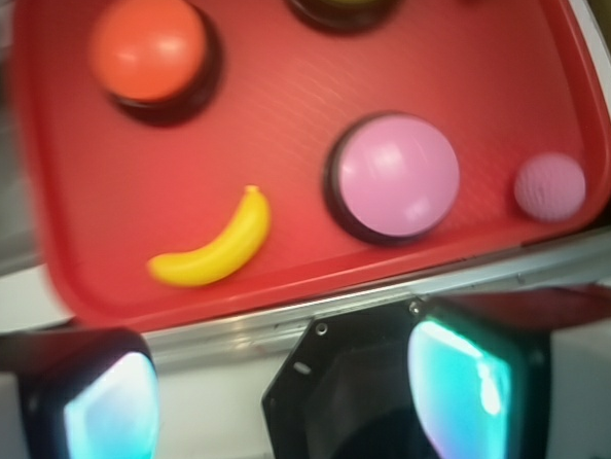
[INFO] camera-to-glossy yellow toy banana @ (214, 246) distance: 21.3cm
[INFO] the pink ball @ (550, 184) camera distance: 21.0cm
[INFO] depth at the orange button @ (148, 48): 19.4cm
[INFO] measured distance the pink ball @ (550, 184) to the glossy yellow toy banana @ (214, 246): 21.5cm
